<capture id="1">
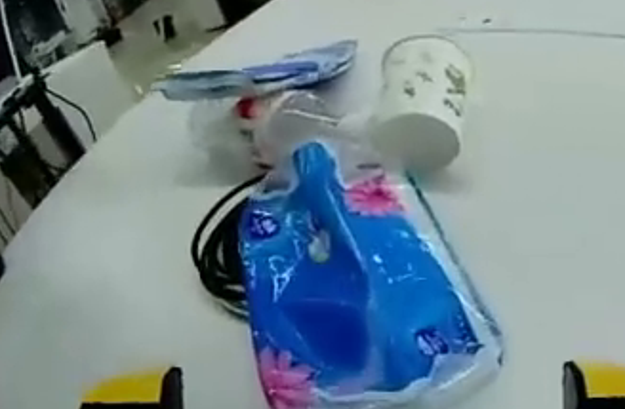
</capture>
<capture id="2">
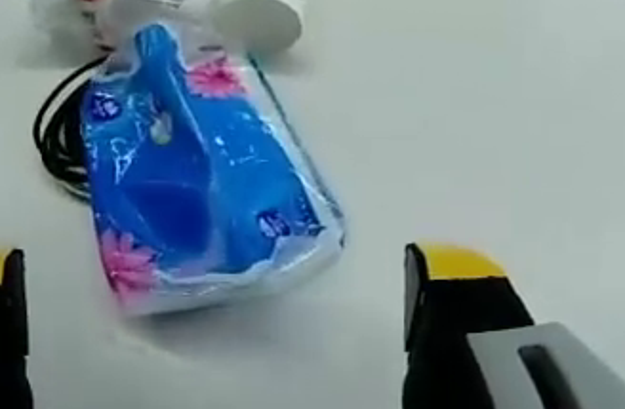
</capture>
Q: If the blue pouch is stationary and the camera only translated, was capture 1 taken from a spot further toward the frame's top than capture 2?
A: Yes
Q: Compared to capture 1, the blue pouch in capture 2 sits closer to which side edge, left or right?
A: Left
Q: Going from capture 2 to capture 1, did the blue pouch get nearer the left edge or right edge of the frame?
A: Right edge
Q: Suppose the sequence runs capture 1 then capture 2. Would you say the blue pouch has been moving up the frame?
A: Yes
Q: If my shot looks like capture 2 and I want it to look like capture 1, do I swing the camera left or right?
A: Left
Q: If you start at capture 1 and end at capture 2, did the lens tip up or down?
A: Down
